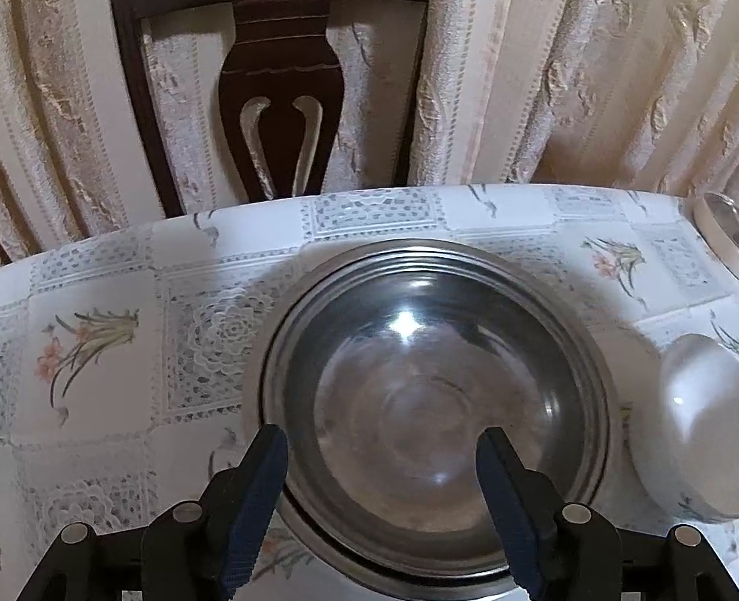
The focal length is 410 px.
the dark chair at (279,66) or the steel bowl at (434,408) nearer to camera the steel bowl
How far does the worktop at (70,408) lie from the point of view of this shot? about 177 mm
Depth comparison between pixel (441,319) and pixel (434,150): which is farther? pixel (434,150)
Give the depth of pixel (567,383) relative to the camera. about 180 mm
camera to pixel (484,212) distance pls about 300 mm
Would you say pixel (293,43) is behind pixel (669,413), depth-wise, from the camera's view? yes
